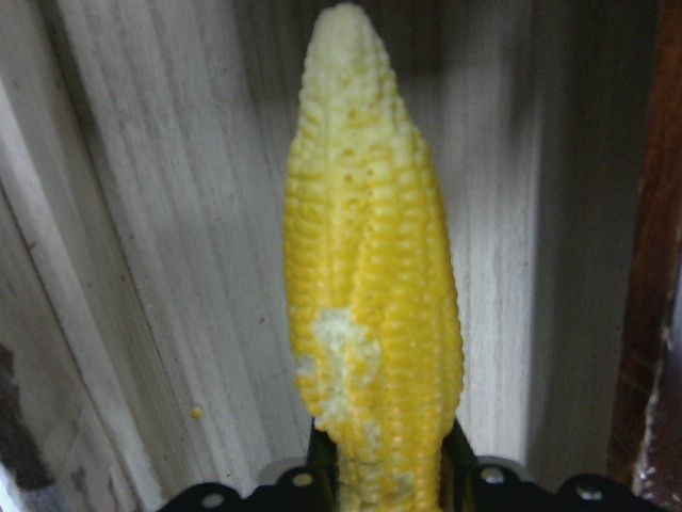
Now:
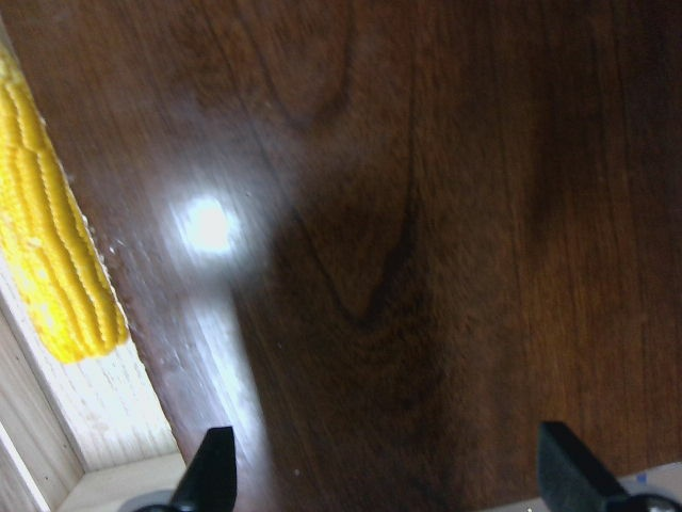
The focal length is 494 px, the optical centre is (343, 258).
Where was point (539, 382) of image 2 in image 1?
out of view
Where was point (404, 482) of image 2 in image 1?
out of view
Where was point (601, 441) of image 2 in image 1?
out of view
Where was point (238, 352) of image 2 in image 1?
out of view
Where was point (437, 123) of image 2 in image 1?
out of view
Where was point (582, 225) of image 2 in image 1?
out of view
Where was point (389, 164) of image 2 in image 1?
out of view
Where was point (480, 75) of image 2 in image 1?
out of view
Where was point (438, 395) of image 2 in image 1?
out of view
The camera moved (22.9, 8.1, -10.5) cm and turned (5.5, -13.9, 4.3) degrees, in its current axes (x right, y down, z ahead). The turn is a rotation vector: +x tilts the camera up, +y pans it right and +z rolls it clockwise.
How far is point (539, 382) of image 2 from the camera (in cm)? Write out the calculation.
Same point in image 1: out of view, so can't triangulate
Estimated depth ≈ 23.3 cm
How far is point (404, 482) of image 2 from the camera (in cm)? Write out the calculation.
Same point in image 1: out of view, so can't triangulate
Estimated depth ≈ 24.5 cm
